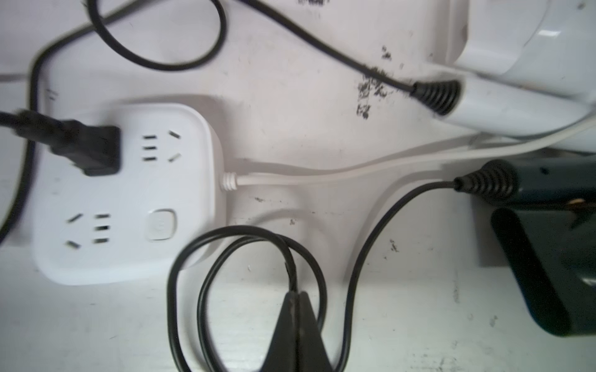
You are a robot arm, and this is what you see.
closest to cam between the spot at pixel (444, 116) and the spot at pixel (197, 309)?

Closer: the spot at pixel (197, 309)

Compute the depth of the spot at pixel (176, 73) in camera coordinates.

Its depth is about 16.5 cm.

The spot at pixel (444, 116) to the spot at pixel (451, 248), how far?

9.5 cm or so.

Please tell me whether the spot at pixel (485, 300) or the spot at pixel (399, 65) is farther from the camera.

That's the spot at pixel (399, 65).

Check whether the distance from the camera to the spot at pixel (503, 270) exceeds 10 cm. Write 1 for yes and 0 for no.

1

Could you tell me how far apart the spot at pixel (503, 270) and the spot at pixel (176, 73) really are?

Around 29.1 cm, point to point.

